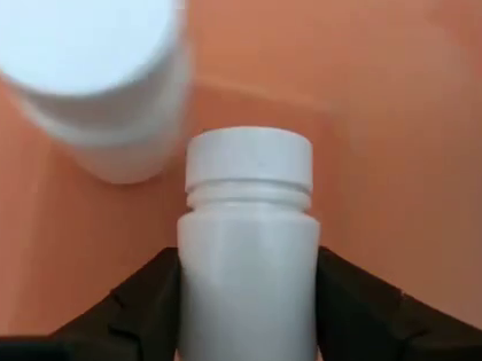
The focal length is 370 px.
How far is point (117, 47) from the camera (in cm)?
5.8
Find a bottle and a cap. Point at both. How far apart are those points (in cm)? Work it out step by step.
Bottle: pixel (247, 230), depth ≈ 8.3 cm
Cap: pixel (238, 152), depth ≈ 8.6 cm
Difference across the image ≈ 1.8 cm
Depth difference = 8.6 - 8.3 = 0.3 cm
Straight-line distance = sqrt(difference across the image^2 + depth difference^2) = sqrt(1.8^2 + 0.3^2) = 1.8 cm
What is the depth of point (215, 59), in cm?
13.8
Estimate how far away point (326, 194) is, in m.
0.14
